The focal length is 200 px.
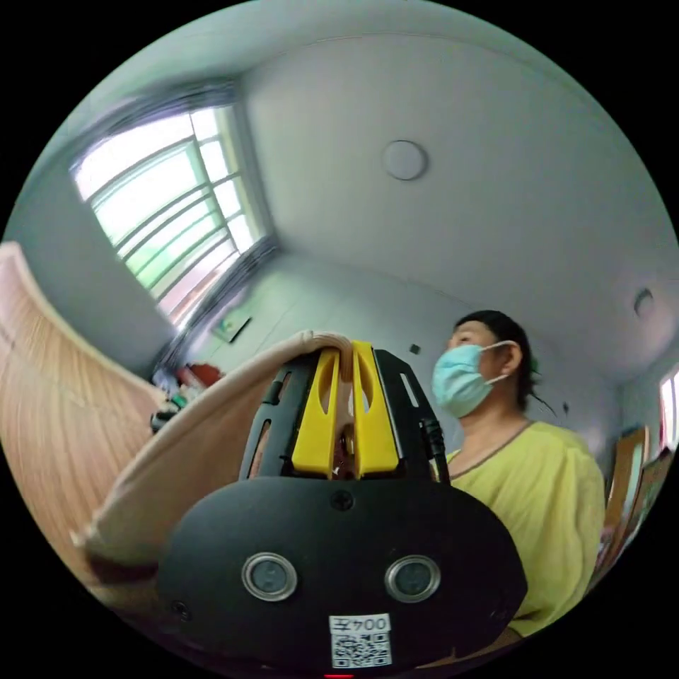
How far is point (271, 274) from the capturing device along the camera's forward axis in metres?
2.832

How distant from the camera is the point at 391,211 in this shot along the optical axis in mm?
1637

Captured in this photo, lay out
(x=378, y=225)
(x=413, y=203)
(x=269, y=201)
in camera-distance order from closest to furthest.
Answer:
(x=413, y=203)
(x=378, y=225)
(x=269, y=201)

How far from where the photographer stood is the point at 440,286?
80.19 inches

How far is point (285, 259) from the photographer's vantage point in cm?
298.1

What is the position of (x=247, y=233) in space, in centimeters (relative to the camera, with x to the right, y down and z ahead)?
(-151.5, -181.9, 273.5)

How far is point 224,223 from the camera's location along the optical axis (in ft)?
7.365

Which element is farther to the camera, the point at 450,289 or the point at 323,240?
the point at 323,240

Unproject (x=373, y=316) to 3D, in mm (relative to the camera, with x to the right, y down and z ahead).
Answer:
(365, -336, 2225)

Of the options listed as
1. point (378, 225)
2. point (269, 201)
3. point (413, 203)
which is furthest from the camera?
point (269, 201)

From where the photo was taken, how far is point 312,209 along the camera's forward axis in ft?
6.829

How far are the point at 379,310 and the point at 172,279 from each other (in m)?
2.714

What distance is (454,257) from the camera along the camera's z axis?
5.421 feet

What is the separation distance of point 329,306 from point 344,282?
43.9cm

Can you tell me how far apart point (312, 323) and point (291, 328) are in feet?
0.853

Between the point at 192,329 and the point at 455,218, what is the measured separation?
3263 mm

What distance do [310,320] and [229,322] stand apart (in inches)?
46.35

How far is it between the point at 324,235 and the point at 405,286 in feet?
4.047

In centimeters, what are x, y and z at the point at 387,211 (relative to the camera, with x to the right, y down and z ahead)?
(45.0, -130.6, 164.9)

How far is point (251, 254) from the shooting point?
8.843ft

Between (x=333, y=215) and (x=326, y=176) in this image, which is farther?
(x=333, y=215)

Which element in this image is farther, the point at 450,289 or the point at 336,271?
the point at 336,271

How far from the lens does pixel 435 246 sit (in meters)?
1.690
